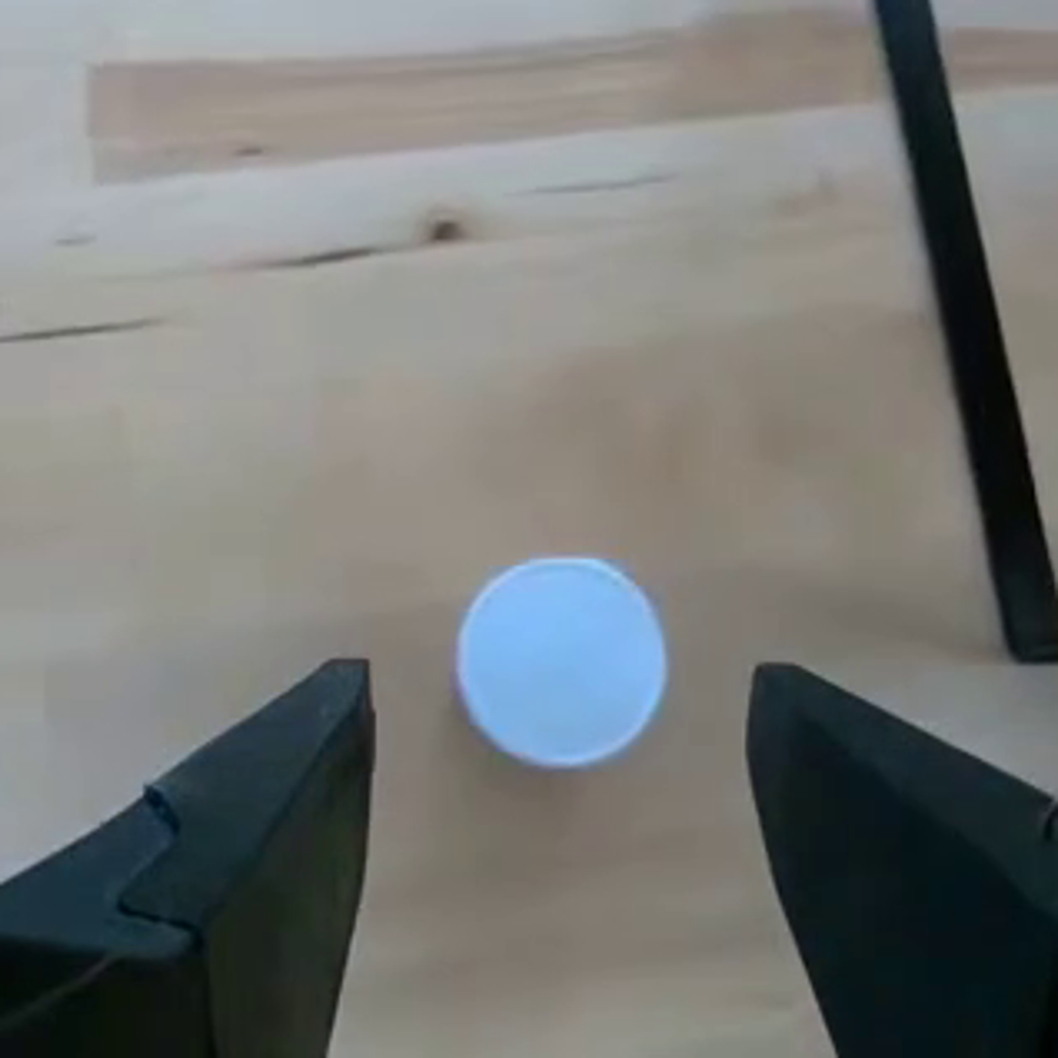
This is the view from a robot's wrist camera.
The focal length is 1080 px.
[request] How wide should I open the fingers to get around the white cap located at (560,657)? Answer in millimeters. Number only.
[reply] 26
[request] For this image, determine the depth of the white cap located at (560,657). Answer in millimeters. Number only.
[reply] 134
